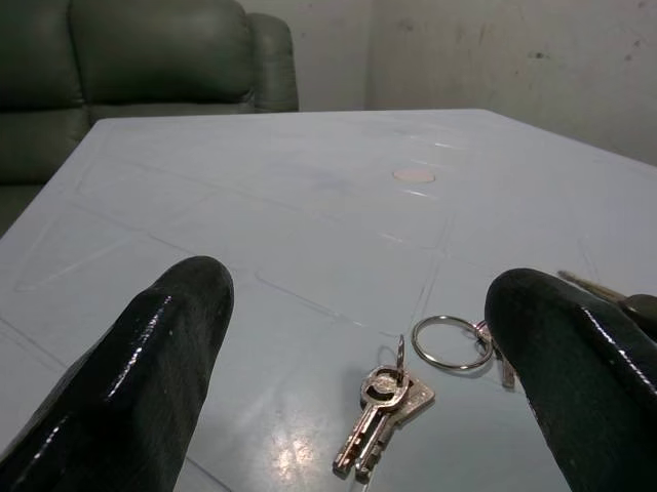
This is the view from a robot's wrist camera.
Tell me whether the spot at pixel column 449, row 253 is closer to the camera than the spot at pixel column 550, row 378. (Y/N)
N
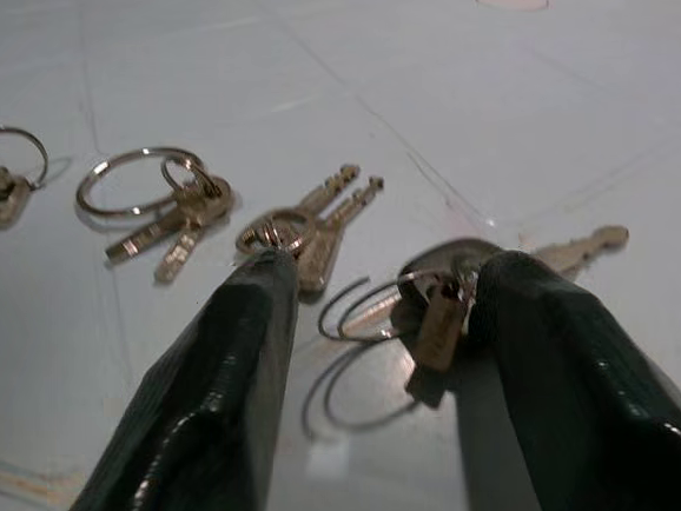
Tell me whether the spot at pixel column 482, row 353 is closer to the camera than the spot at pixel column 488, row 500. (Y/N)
N
